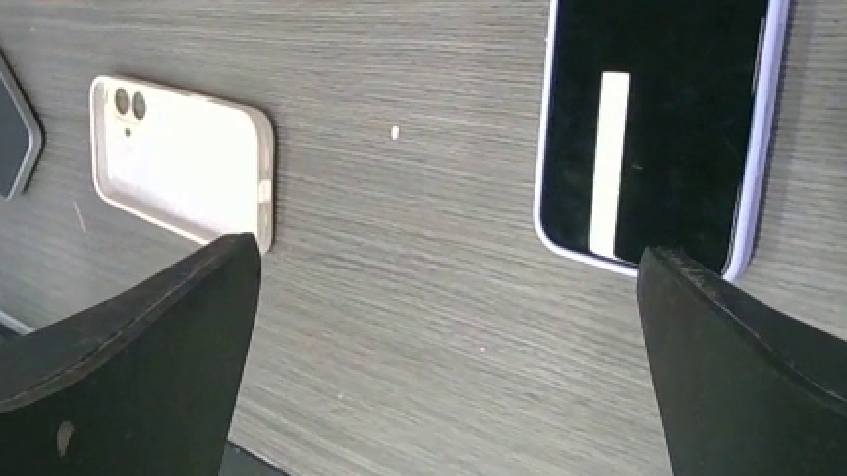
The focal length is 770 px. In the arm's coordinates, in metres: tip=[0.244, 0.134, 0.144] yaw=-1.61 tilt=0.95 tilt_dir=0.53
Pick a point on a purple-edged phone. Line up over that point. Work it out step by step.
Purple-edged phone: pixel (673, 30)
Going straight down, the gripper lands at: (675, 187)
Error right in the image ~ -0.001 m
Error up in the image ~ 0.049 m
Image right, in the arm's axes = (cos(yaw), sin(yaw)) = (cos(-1.61), sin(-1.61)) = (-0.039, -0.999)
Image up, in the arm's axes = (-sin(yaw), cos(yaw)) = (0.999, -0.039)
Move = error right * image right + error up * image up = -0.001 * (-0.039, -0.999) + 0.049 * (0.999, -0.039) = (0.049, -0.001) m
Target = tip + move = (0.244, 0.134) + (0.049, -0.001) = (0.293, 0.133) m
Length of the move = sqrt(0.049**2 + (-0.001)**2) = 0.049 m
Lined up before the move (within 0.02 m)? 0.049 >= 0.02, so no
